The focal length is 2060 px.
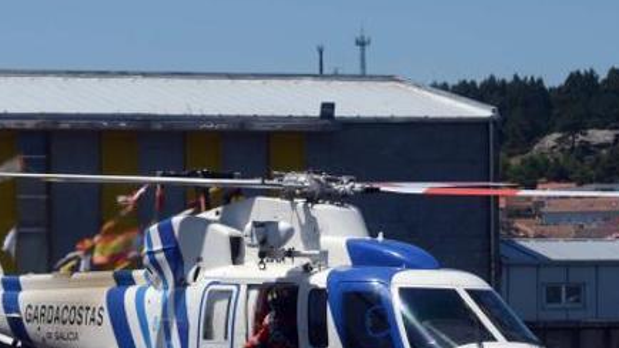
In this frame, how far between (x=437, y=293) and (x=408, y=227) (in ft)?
146

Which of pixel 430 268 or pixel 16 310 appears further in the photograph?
pixel 16 310

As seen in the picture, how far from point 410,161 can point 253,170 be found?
214 inches

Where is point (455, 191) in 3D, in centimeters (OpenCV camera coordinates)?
(159, 19, 2244)

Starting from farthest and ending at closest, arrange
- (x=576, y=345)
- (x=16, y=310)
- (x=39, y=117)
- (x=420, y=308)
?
(x=576, y=345), (x=39, y=117), (x=16, y=310), (x=420, y=308)

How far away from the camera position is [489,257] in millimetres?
69968

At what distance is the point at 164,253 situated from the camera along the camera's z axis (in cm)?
2704

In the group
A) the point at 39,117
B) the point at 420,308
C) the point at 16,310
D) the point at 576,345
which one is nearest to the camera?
the point at 420,308

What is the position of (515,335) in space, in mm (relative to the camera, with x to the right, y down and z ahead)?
(2383, 1872, 23758)

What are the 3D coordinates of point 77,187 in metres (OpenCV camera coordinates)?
(-7.25, 0.42, 64.18)

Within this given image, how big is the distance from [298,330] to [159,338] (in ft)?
8.70

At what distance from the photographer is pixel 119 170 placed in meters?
64.7

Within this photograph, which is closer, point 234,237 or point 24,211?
point 234,237

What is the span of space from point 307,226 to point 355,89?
47.5 m

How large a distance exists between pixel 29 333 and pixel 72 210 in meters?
34.7

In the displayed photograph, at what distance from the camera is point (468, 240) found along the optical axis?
69.7 meters

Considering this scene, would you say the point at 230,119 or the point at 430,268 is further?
the point at 230,119

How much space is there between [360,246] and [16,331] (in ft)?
22.7

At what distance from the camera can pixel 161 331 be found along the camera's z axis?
27.0 m

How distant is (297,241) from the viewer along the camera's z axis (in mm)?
25659

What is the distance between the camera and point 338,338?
24.6 meters

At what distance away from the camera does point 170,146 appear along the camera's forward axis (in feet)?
215

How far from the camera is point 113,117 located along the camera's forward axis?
212 feet
